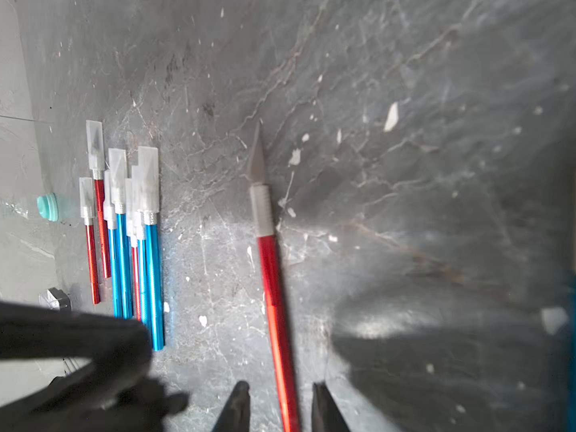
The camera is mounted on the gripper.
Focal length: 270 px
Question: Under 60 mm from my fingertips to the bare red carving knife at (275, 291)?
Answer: yes

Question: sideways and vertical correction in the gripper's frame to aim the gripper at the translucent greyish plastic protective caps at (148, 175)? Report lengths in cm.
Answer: The gripper should go 9.0 cm left and 4.5 cm up.

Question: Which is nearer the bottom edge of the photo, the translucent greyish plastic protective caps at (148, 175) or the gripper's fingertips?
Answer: The gripper's fingertips are nearer the bottom of the photo than the translucent greyish plastic protective caps at (148, 175).

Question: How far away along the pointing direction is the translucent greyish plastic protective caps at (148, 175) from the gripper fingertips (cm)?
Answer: 11.3 cm more.

